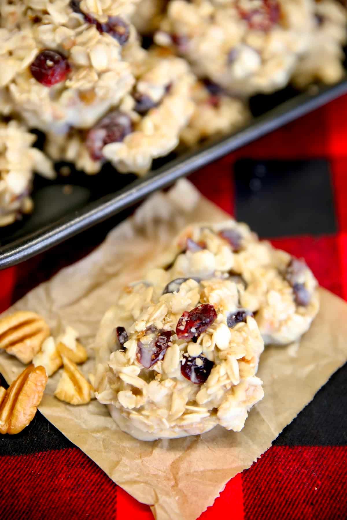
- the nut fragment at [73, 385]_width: 1.2 cm
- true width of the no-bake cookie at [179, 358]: 5.9 cm
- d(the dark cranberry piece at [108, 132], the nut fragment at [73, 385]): 9.6 cm
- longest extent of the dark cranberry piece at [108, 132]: 2.0 cm
